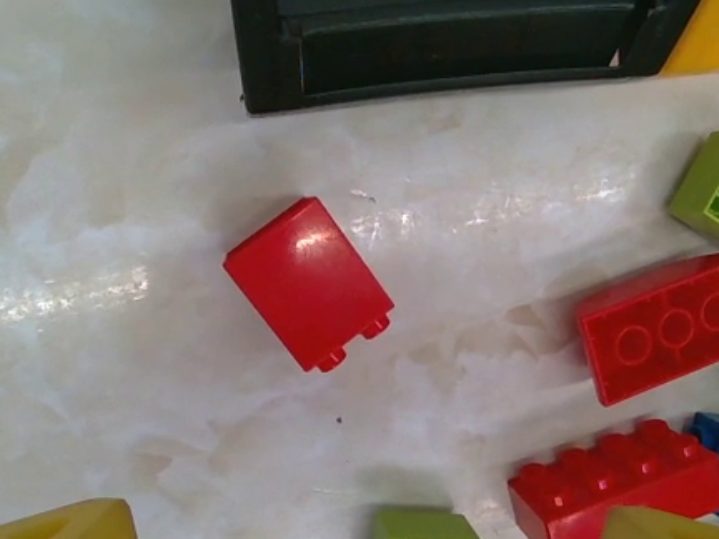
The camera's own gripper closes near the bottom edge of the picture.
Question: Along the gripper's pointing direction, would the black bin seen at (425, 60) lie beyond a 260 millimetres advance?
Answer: no

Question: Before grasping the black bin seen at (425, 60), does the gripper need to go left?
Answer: no

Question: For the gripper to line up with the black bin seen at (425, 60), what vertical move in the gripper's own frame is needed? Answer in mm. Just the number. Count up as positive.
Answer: +53

